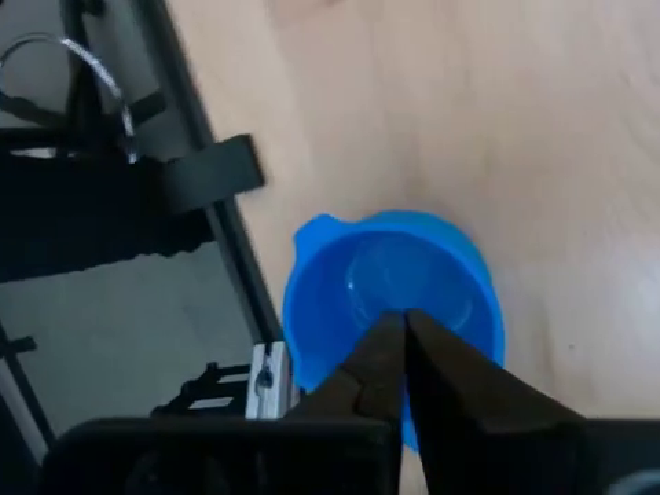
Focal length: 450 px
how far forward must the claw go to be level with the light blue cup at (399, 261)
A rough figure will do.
That'd be 9 centimetres.
